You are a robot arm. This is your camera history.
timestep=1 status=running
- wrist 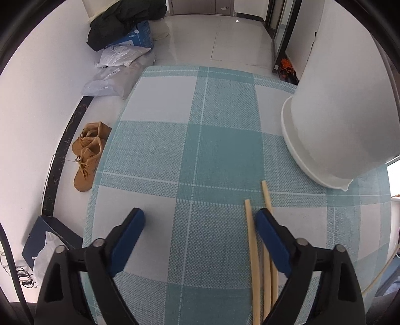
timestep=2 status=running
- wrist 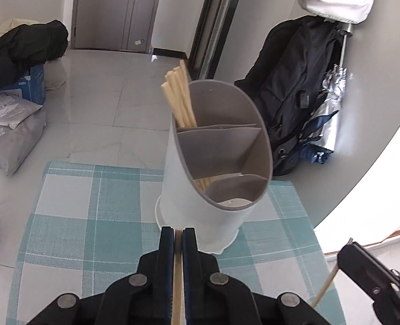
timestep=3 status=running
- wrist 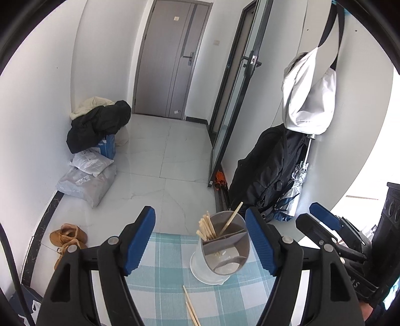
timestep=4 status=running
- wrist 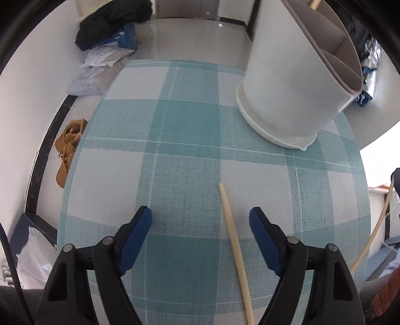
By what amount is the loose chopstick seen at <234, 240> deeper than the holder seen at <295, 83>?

3.5cm, approximately.

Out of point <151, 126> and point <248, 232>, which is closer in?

It looks like point <248, 232> is nearer.

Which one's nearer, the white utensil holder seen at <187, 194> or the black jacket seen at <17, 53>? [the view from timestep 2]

That's the white utensil holder.

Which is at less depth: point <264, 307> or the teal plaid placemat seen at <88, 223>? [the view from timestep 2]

Point <264, 307> is closest.

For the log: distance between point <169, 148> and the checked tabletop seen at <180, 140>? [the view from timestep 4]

My estimate is 1.3cm.

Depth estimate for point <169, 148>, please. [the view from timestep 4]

It's about 14.2cm away.

